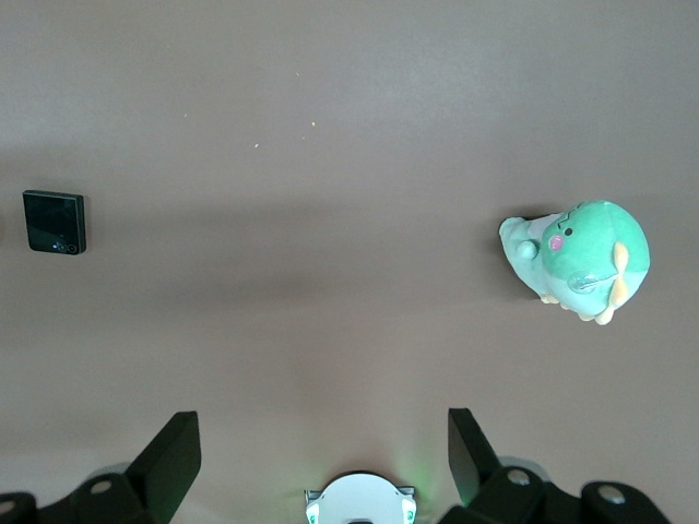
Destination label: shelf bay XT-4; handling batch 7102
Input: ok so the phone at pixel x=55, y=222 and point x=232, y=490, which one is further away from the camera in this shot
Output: My answer is point x=232, y=490.
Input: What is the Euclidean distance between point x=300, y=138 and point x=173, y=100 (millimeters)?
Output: Somewhere around 171 millimetres.
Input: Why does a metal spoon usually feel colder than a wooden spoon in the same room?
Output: Metal conducts heat away from the hand more quickly than wood does.
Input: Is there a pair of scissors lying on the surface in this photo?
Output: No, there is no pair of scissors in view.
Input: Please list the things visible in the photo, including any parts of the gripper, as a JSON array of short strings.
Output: ["black folded phone", "teal and pale blue plush toy", "white rounded device with green lights", "black gripper jaws", "plain grey surface"]
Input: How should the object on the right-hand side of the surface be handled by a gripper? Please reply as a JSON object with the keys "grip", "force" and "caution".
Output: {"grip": "close the jaws around the main body", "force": "gentle to moderate, as the object is soft and will compress", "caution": "avoid pulling on the small protruding parts"}
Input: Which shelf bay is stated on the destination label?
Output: Shelf bay XT-4
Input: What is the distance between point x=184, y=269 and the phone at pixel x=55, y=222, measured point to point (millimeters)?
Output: Somewhere around 180 millimetres.
